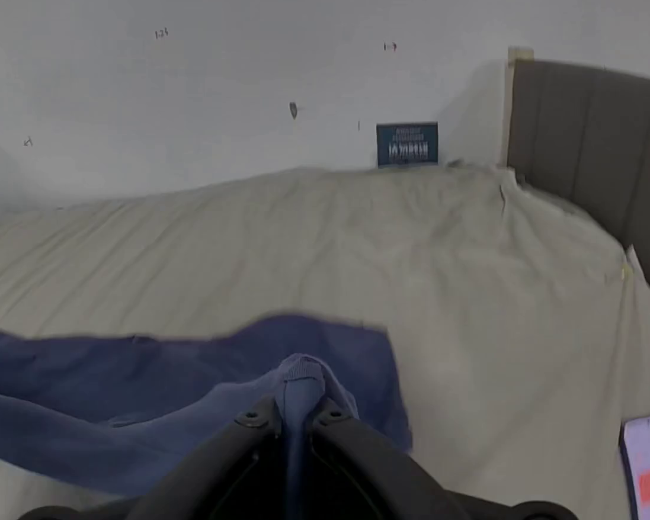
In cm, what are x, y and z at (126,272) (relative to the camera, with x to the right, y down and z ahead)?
(-34.9, 2.4, 52.6)

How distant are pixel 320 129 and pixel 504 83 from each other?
0.55m

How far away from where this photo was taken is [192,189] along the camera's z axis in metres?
0.96

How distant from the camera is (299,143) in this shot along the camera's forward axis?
0.90 m

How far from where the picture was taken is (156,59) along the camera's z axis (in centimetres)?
74.8

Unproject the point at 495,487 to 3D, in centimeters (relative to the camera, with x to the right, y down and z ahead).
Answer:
(14.1, 18.3, 21.2)

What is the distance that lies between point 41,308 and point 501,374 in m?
0.68

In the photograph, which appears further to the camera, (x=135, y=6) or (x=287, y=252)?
(x=135, y=6)

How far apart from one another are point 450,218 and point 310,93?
51.6 cm

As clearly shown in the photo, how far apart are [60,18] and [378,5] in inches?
37.66

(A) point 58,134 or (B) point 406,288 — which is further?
(A) point 58,134

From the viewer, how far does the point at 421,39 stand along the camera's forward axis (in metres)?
0.74

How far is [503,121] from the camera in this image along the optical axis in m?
0.84

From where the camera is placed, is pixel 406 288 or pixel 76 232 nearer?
pixel 406 288

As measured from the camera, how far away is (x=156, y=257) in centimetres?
56.1

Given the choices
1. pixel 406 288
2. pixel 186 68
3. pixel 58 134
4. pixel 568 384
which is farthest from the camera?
pixel 58 134

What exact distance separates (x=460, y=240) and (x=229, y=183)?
0.63 m

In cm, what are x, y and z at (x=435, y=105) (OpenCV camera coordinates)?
(31.3, -42.3, 83.9)

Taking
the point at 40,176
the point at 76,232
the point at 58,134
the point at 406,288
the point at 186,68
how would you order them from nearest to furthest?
the point at 406,288, the point at 76,232, the point at 186,68, the point at 58,134, the point at 40,176

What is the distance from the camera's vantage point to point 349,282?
458 mm

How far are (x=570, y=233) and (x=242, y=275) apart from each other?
539mm

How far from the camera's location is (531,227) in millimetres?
511

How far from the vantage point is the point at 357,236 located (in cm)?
55.9
